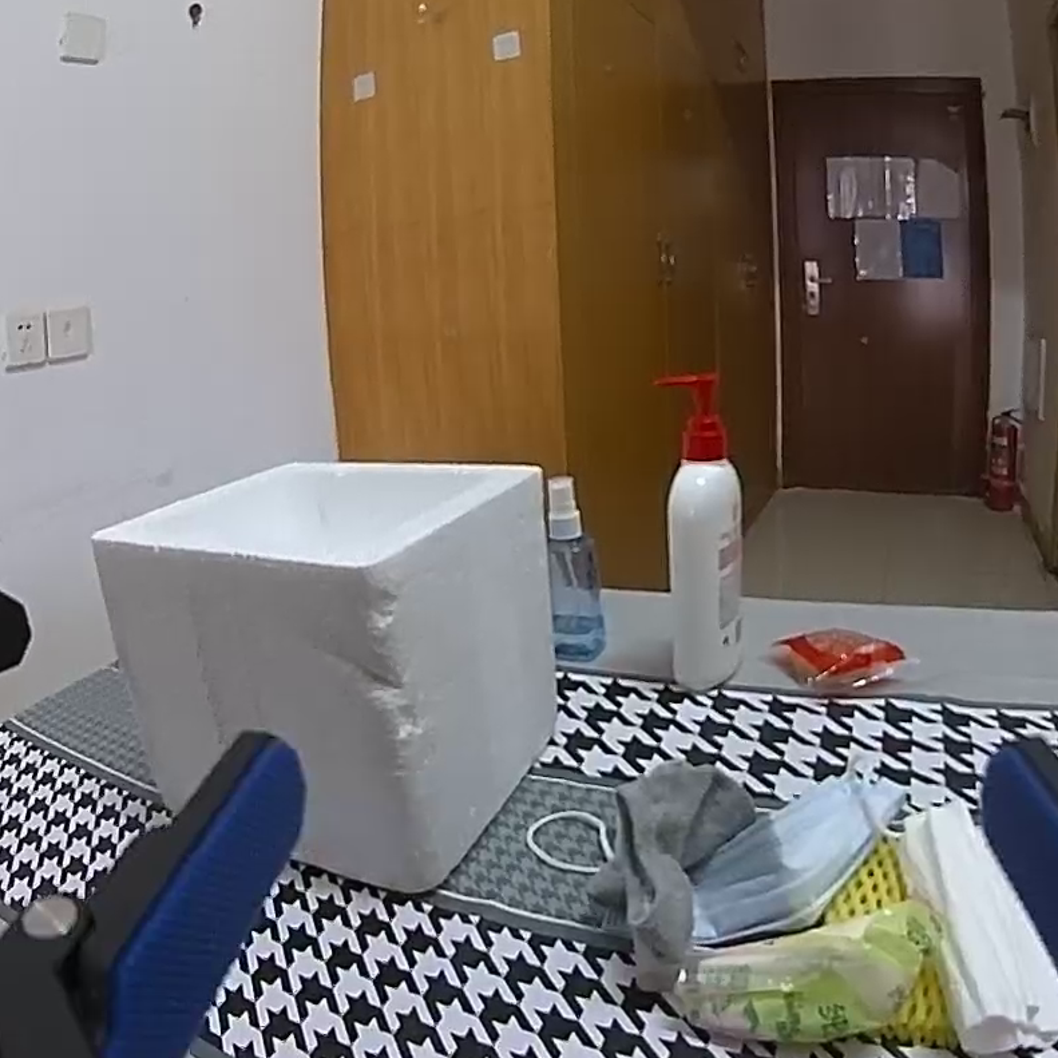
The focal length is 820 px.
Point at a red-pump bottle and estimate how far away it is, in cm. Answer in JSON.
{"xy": [704, 558], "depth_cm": 50.2}
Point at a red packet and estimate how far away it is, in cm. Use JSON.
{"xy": [837, 656], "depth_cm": 50.8}
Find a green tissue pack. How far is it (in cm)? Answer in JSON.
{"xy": [812, 971], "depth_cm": 23.8}
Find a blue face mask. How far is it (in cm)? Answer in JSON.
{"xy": [801, 863], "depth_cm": 30.0}
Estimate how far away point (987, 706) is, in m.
0.47
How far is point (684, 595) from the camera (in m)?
0.51
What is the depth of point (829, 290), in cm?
380.0
